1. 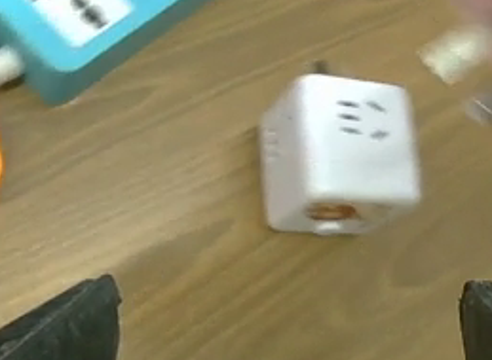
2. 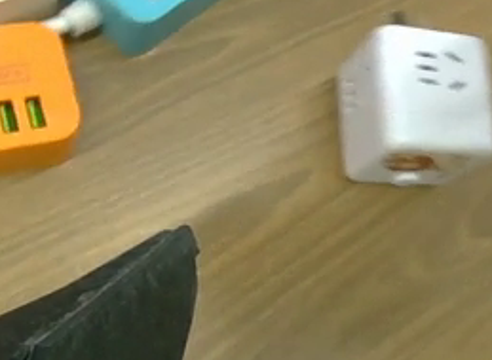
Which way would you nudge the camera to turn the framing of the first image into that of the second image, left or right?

Left.

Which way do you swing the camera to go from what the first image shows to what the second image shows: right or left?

Left.

